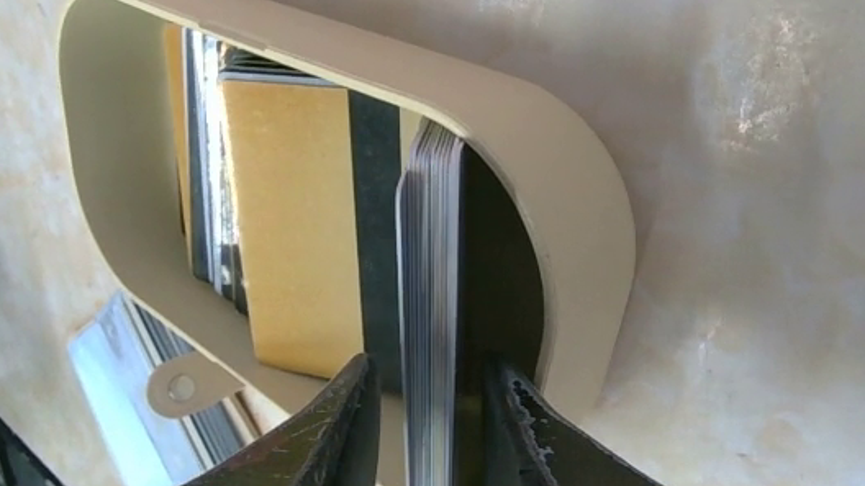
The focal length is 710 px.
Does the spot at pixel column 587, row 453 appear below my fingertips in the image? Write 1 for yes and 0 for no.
1
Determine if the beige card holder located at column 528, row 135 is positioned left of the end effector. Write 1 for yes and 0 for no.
0
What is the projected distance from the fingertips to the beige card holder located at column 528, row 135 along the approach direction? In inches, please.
about 1.0 inches
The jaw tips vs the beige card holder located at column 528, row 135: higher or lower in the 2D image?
lower
